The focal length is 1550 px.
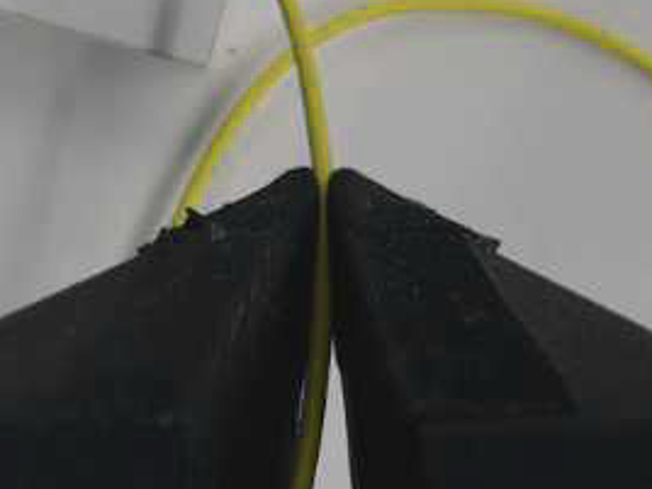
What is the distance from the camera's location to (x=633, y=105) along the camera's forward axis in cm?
22.6

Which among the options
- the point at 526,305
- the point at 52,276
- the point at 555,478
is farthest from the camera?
the point at 52,276

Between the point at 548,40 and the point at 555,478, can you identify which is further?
the point at 548,40

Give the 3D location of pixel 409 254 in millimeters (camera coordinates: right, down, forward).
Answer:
(7, 1, 123)

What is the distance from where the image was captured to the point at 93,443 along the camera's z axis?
2.87 inches

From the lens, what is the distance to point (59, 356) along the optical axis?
0.088m

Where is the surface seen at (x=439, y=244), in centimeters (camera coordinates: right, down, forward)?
(0.9, 0.0, 12.7)

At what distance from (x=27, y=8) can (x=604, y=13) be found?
83mm

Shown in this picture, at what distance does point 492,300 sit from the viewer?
10.8cm

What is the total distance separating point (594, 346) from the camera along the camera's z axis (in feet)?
0.310

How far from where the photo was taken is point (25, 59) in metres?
0.217

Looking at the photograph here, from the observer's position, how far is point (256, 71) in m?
0.221

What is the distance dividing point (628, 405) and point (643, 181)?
0.496 ft

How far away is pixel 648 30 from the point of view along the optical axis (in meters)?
0.225

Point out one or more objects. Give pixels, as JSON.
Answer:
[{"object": "solder", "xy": [290, 6]}]

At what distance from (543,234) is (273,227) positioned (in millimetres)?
102

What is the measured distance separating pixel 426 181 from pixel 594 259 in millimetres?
28

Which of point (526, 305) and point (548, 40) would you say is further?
point (548, 40)
